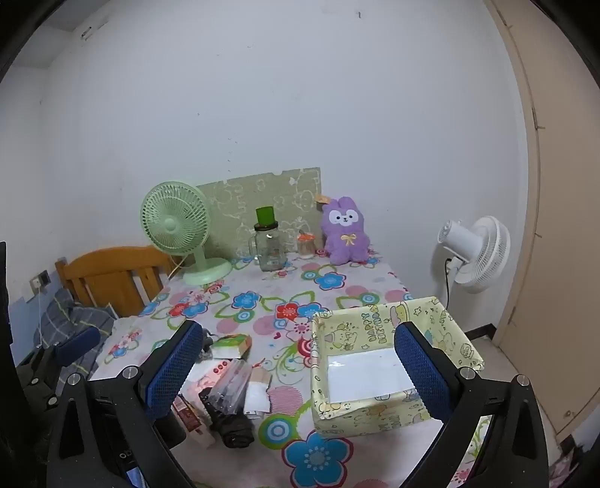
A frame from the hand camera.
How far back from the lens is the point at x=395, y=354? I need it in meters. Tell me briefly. Its depth is about 0.325 m.
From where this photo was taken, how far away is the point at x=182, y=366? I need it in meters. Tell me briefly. The camera is 0.083 m from the point at x=182, y=366.
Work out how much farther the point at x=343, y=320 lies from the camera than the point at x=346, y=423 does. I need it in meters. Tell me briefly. Approximately 0.128 m.
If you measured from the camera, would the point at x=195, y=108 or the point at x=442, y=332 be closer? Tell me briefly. The point at x=442, y=332 is closer.
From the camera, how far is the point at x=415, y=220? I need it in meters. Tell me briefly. I'd estimate 0.783 m.
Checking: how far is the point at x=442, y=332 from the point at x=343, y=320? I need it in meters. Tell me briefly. Around 0.149 m, point to point.
